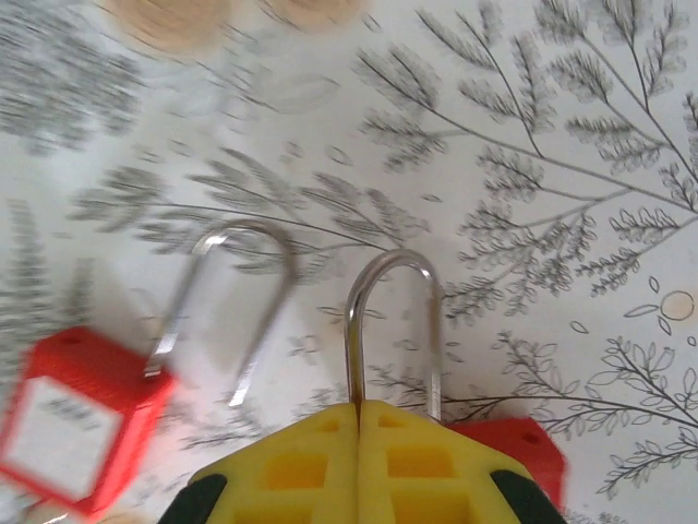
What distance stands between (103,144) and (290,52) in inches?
2.52

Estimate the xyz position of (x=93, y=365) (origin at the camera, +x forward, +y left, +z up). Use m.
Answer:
(0.123, 0.076, -0.030)

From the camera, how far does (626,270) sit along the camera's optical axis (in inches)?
4.79

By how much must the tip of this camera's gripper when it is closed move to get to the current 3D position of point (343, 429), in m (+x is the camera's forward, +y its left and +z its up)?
(-0.016, 0.003, 0.005)

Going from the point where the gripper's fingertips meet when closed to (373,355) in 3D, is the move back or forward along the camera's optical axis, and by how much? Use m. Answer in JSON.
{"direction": "forward", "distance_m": 0.039}

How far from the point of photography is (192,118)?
0.412ft

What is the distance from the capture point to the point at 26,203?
5.29 inches

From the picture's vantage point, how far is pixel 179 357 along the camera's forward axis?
13.9 cm

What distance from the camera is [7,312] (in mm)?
142

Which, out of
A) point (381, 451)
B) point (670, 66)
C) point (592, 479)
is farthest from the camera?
point (592, 479)

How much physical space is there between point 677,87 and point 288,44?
0.349 ft

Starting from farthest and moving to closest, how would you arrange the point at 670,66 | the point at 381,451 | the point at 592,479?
the point at 592,479 > the point at 670,66 > the point at 381,451

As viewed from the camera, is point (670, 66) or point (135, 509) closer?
point (670, 66)

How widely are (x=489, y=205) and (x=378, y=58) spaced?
0.052 m

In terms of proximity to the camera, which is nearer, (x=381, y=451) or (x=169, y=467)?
(x=381, y=451)

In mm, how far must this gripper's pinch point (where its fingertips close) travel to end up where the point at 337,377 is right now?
42

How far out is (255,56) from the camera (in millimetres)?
121

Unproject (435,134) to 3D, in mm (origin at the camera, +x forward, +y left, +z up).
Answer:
(120, -24, 36)

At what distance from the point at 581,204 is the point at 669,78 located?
0.039 metres

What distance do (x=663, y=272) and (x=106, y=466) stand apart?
0.562 ft

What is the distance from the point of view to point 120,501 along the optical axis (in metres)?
0.150

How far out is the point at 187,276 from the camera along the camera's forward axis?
13.4 cm

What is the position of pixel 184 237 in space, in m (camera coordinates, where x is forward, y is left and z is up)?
(0.132, 0.052, 0.008)

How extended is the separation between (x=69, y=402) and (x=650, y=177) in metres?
0.177

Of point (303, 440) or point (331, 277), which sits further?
point (331, 277)

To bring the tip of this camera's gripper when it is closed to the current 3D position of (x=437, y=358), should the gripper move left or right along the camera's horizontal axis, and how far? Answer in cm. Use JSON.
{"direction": "right", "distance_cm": 2.5}

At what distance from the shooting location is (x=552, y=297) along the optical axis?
12.5 centimetres
